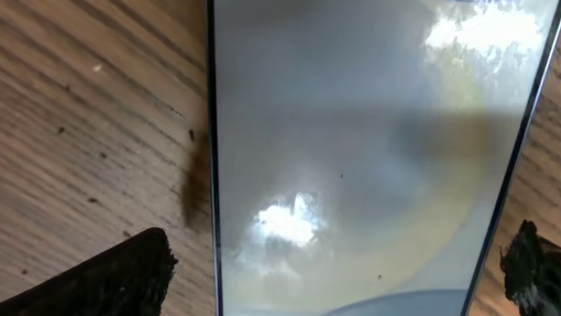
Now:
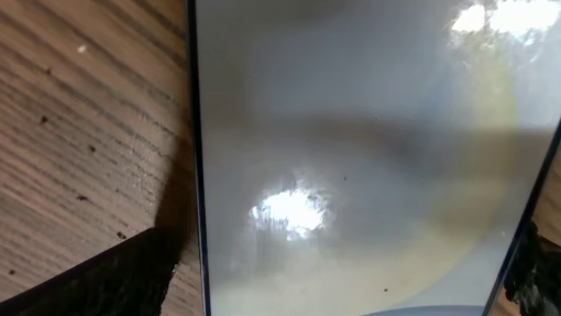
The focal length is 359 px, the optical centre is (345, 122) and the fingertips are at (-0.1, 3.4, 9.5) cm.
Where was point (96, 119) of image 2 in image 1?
[107, 129]
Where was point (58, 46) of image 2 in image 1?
[77, 66]
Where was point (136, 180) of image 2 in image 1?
[142, 183]
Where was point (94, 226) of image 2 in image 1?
[102, 226]
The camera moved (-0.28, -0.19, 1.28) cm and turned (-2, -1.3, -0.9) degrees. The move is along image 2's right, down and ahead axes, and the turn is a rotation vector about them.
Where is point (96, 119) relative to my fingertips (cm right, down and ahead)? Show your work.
In image 1: (107, 129)
Lens distortion: small
Corrected for the turn = (107, 129) rotated by (2, 1.3, 0.9) degrees = (119, 113)
Shift in x = 119 - 96 = 23 px
Pixels from centre = 119 - 345 = -226 px
Depth = (focal length · move right - pixels from centre · move ahead) / shift = (359 · (-0.28) - (-226) · 1.28) / 23 = (-100.52 - (-289.28)) / 23 = 188.76 / 23 = 8.2 cm
Right of the camera = (x - centre x) · depth / focal length = (96 - 345) · 8.2 / 359 = -5.7 cm
Down from the camera = (y - centre y) · depth / focal length = (119 - 122) · 8.2 / 359 = -0.1 cm
Offset = (right, down, depth) - fingertips = (-5.7, -0.1, 8.2) - (-0.1, 3.4, 9.5) = (-5.6, -3.5, -1.3) cm
Between the fingers? no
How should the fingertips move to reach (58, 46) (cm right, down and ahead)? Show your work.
In image 1: (77, 66)
Lens distortion: small
Corrected for the turn = (77, 66) rotated by (2, 1.3, 0.9) degrees = (89, 50)
Shift in x = 89 - 58 = 31 px
Pixels from centre = 89 - 345 = -256 px
Depth = (focal length · move right - pixels from centre · move ahead) / shift = (359 · (-0.28) - (-256) · 1.28) / 31 = (-100.52 - (-327.68)) / 31 = 227.16 / 31 = 7.3 cm
Right of the camera = (x - centre x) · depth / focal length = (58 - 345) · 7.3 / 359 = -5.8 cm
Down from the camera = (y - centre y) · depth / focal length = (46 - 122) · 7.3 / 359 = -1.5 cm
Offset = (right, down, depth) - fingertips = (-5.8, -1.5, 7.3) - (-0.1, 3.4, 9.5) = (-5.7, -4.9, -2.2) cm
Between the fingers? no
